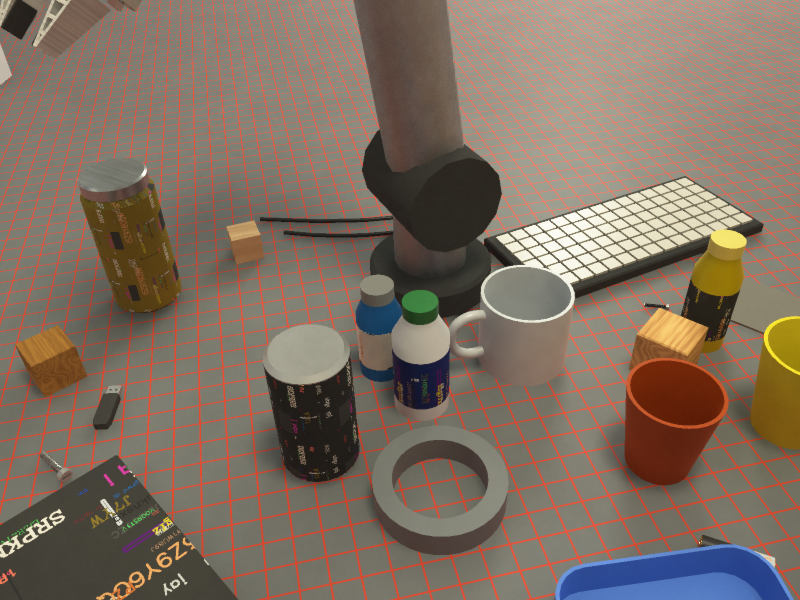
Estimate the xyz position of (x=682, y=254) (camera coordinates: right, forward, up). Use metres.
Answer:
(0.315, 0.828, 0.051)

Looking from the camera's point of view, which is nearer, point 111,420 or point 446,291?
point 111,420

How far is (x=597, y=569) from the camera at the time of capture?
0.51 meters

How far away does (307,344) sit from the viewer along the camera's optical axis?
56.4 centimetres

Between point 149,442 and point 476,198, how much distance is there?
0.37 metres

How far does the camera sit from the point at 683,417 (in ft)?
2.02

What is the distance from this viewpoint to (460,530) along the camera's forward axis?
546 millimetres

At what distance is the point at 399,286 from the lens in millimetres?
758

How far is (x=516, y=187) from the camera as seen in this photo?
3.191ft

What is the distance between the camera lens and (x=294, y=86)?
1.25 meters

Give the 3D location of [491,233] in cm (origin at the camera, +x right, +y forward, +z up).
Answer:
(11.0, 89.1, 8.0)

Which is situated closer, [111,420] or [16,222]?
[111,420]

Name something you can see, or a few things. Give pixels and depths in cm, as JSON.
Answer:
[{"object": "USB stick", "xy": [107, 408], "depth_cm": 67.3}]

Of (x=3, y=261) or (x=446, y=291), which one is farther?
(x=3, y=261)

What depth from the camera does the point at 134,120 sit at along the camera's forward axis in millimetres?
1168

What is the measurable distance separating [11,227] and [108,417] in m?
0.40

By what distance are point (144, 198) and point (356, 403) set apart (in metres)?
0.29

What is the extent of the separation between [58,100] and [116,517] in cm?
90.7
